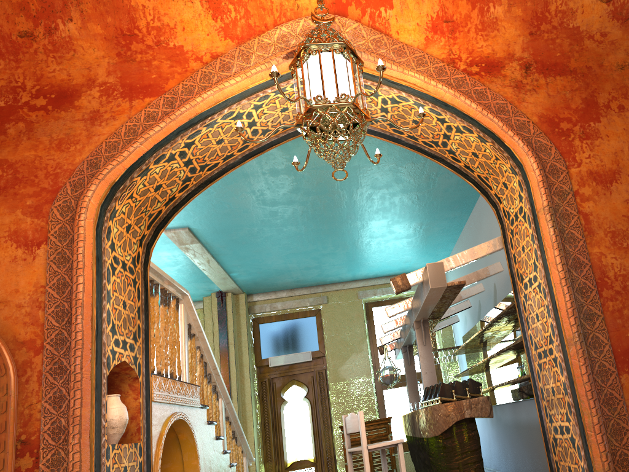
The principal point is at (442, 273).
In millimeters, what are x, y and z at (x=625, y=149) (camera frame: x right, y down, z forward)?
(1705, -1164, 4895)

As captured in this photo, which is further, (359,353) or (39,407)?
(359,353)

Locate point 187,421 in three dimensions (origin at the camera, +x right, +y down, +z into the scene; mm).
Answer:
(-2707, 1596, 5654)

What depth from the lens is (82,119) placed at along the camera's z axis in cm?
425

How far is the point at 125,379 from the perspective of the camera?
453 cm

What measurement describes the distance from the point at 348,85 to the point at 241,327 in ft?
28.8

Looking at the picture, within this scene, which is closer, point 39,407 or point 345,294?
point 39,407

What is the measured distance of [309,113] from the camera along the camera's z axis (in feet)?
11.1

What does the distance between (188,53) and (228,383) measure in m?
7.62

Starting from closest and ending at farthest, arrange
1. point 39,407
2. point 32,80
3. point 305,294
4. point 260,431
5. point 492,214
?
point 39,407, point 32,80, point 492,214, point 260,431, point 305,294

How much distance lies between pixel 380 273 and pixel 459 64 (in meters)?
7.40

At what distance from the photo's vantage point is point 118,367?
14.4ft

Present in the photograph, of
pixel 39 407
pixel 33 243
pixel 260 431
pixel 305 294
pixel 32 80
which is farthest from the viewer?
pixel 305 294

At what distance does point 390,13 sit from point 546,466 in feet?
18.7

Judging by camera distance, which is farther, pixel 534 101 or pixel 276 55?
pixel 534 101

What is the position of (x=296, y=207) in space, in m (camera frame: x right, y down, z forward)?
(-2.15, -0.98, 7.76)

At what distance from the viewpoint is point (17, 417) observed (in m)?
3.59

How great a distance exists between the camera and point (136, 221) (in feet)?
15.5

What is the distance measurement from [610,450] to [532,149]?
2645 mm

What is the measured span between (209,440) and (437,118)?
15.5 ft

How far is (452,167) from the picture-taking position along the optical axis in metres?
5.78

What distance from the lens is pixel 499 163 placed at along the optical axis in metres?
5.11

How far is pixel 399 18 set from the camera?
4.77m
